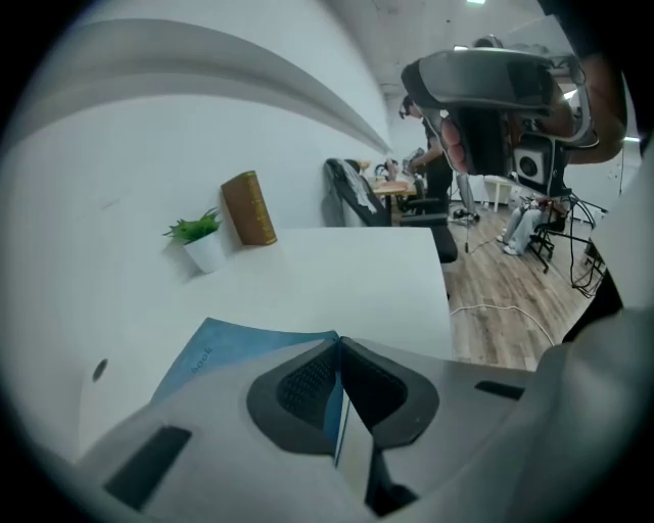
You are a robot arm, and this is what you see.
**Question:** Quick one: depth of the spot at pixel (345, 301) (centimeters)? No need to be exact.
**Answer:** Close to 23 cm.

**Question:** Compare the depth of the spot at pixel (290, 157) and the spot at pixel (464, 281). Which is farther?
**Answer:** It's the spot at pixel (464, 281).

**Question:** Who is nearer to the camera, the spot at pixel (464, 314) or the spot at pixel (340, 120)?
**Answer:** It's the spot at pixel (464, 314).

**Question:** For this image, determine the depth of the spot at pixel (193, 329). (Unit: centimeters) No need to be exact.
**Answer:** The camera is 21 cm from the spot at pixel (193, 329).

**Question:** At what distance from the camera does the spot at pixel (255, 305) appear (centimeters)? No need to be exact.
**Answer:** Looks like 25 cm.

**Question:** What distance is there between the spot at pixel (193, 329) and the spot at pixel (340, 120) (centimeters)? No need to be exact.
**Answer:** About 170 cm, straight-line.

